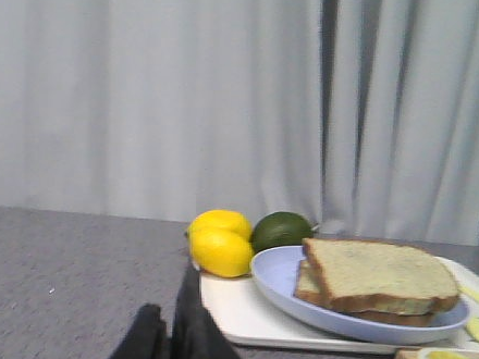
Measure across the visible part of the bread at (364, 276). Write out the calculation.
True span ≈ 14.1 cm
Edges: (313, 274), (456, 281)
Span in pixels = √((456 - 313)² + (281 - 274)²) = 143 px
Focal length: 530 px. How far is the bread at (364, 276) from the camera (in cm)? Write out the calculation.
Distance = focal length · true span / span in pixels = 530 · 14.1 / 143 = 52.3 cm
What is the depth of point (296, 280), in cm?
59.4
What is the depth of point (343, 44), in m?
0.756
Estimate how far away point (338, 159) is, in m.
0.811
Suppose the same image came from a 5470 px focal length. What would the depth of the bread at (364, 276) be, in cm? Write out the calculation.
Distance = focal length · true span / span in pixels = 5470 · 14.1 / 143 = 539.3 cm
